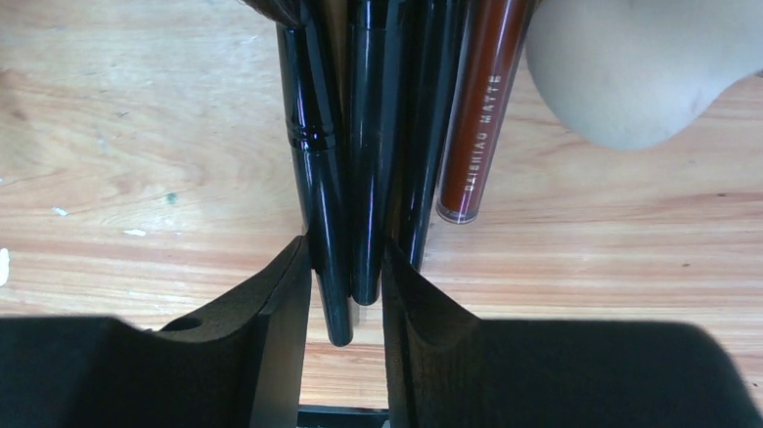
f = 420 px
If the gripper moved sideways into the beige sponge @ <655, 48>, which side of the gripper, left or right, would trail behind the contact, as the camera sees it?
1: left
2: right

1: left

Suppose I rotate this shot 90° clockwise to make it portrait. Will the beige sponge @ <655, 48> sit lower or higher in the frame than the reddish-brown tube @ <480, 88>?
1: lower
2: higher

1: lower

